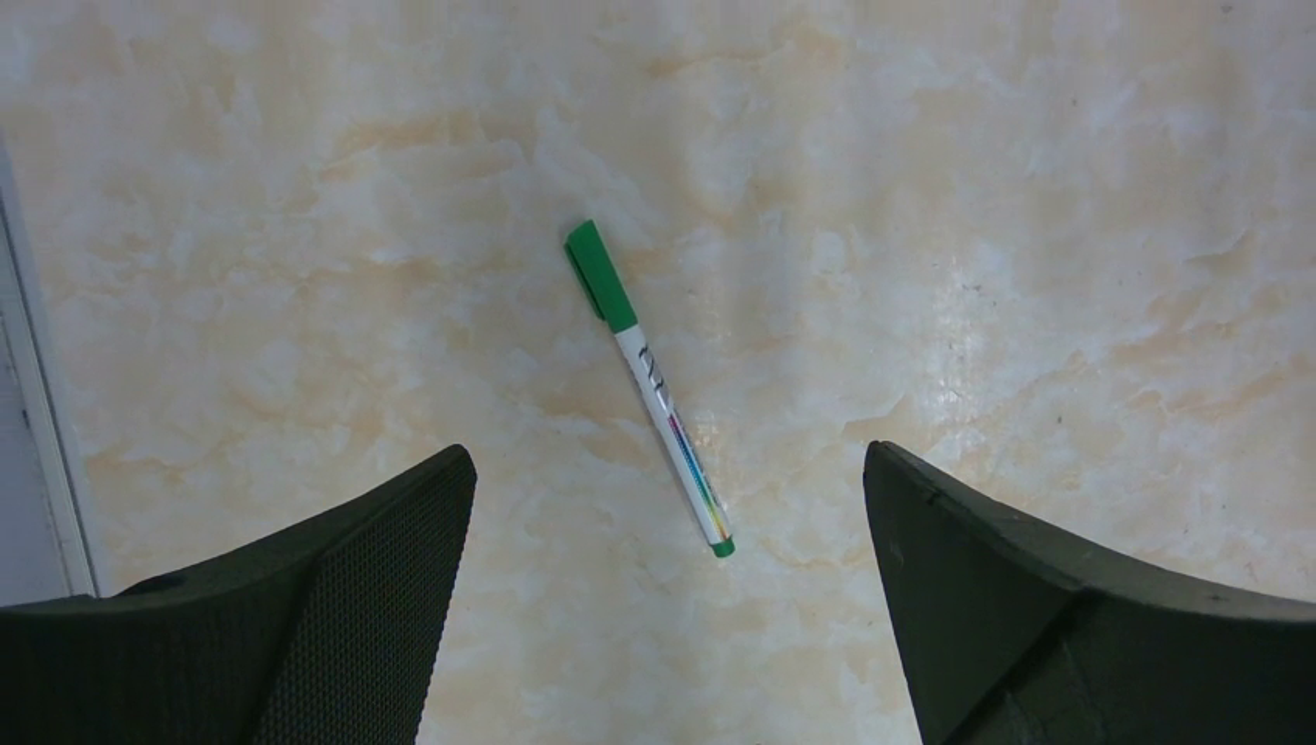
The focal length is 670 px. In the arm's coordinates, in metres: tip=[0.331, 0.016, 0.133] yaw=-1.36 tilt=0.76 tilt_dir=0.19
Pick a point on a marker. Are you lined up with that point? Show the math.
Marker: at (587, 252)
Spot straight below the gripper: (663, 389)
Error right in the picture: about -0.028 m
Error up in the picture: about 0.053 m
Picture right, in the arm's axes = (cos(yaw), sin(yaw)) = (cos(-1.36), sin(-1.36)) = (0.209, -0.978)
Picture up, in the arm's axes = (-sin(yaw), cos(yaw)) = (0.978, 0.209)
Move = error right * picture right + error up * picture up = -0.028 * (0.209, -0.978) + 0.053 * (0.978, 0.209) = (0.046, 0.038) m
New position = tip + move = (0.331, 0.016) + (0.046, 0.038) = (0.377, 0.054) m
Length of the move = sqrt(0.046^2 + 0.038^2) = 0.060 m
Lined up (within 0.02 m)? 0.060 >= 0.02, so no
